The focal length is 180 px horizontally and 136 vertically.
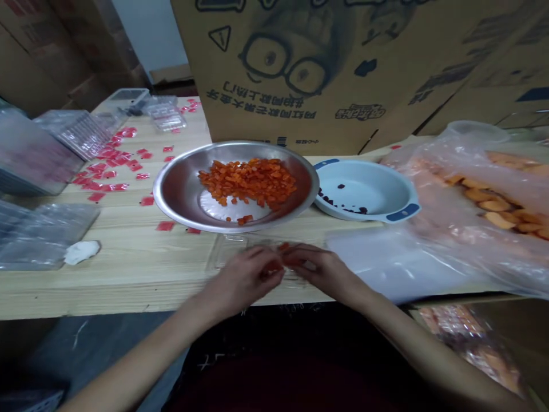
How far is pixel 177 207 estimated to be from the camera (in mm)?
380

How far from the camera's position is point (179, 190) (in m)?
0.393

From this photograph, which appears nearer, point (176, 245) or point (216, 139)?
point (176, 245)

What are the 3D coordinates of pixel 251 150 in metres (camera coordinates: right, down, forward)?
(-0.065, -0.204, 0.495)

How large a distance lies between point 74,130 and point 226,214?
0.626m

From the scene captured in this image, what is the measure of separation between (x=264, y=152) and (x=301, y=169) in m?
0.134

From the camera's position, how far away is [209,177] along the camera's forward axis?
49.9 cm

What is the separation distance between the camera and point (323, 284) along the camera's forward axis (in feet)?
0.938

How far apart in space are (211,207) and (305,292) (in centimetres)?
32.8

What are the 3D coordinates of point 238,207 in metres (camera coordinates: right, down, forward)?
(-0.098, 0.006, 0.470)

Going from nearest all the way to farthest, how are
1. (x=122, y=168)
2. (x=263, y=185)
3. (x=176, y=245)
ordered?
(x=176, y=245) < (x=263, y=185) < (x=122, y=168)

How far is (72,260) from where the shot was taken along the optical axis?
1.078ft

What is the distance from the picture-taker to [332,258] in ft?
0.965

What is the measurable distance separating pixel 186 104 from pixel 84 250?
939 millimetres

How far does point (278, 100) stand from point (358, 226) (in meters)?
0.440

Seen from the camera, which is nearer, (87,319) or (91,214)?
(91,214)

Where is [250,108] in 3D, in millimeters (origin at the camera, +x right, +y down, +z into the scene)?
(-61, -321, 445)

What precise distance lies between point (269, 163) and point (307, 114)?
0.590ft

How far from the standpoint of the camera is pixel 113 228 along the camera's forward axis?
40.4 cm

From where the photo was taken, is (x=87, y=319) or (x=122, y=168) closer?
(x=122, y=168)

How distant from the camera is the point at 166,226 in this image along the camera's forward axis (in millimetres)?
411

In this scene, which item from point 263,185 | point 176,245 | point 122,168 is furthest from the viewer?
point 122,168

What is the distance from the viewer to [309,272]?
309 millimetres
